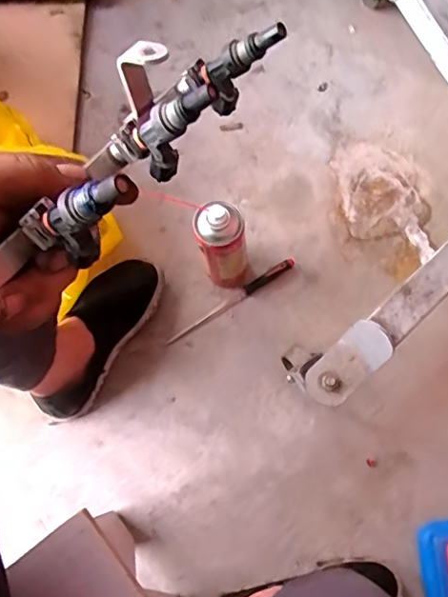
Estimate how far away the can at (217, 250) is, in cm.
72.7
